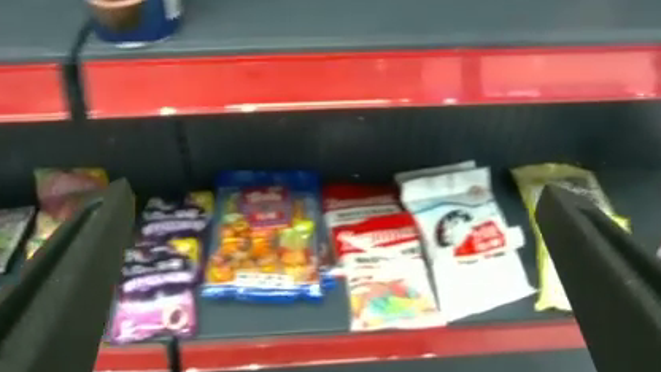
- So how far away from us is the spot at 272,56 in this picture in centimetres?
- Roughly 38.0 cm.
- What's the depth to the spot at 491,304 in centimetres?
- Roughly 70.0 cm.
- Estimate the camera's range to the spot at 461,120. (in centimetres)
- Roughly 81.6 cm.
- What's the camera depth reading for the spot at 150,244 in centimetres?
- Roughly 73.2 cm.
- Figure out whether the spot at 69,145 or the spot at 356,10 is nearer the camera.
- The spot at 356,10.
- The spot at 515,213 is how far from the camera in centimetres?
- Roughly 83.3 cm.
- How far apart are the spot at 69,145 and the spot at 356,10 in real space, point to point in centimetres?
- Roughly 53.5 cm.
